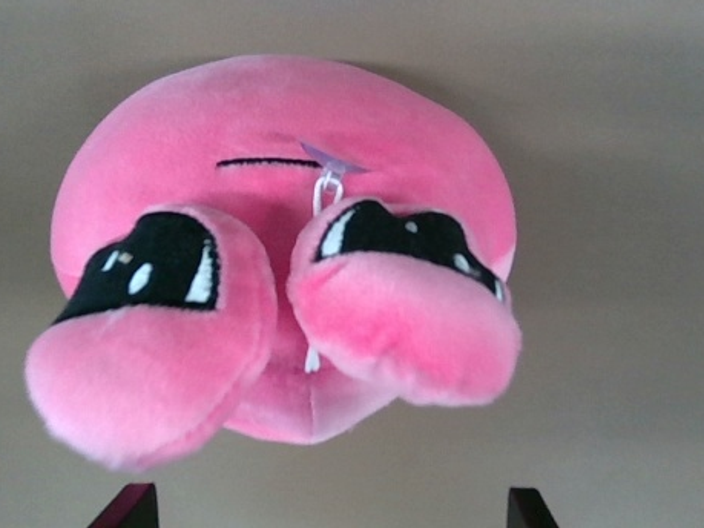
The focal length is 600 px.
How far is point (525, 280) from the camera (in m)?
0.34
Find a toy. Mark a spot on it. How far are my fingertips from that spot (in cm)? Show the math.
Where the fingertips would meet: pixel (340, 501), depth: about 16.4 cm
Toy: pixel (282, 220), depth: about 16.8 cm
Ahead = object depth - fingertip depth = 16.8 - 16.4 = 0.4 cm
Right of the fingertips: about -1.7 cm
Down from the fingertips: about -7.8 cm
Distance = sqrt(ahead^2 + right^2 + down^2) = sqrt(0.4^2 + (-1.7)^2 + (-7.8)^2) = 8.0 cm
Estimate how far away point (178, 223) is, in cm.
14.0
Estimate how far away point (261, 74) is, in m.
0.20
